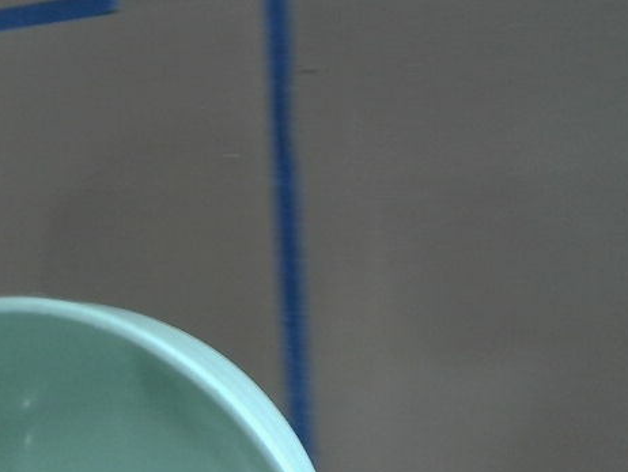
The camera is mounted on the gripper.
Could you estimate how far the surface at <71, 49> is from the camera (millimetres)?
269 mm.
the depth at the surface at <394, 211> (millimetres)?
233 mm.
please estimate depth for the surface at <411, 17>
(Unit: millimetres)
229 mm.
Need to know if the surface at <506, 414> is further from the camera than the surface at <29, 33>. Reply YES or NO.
NO.
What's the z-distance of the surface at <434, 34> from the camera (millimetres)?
227 mm.
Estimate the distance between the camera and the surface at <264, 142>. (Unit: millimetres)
247 mm.
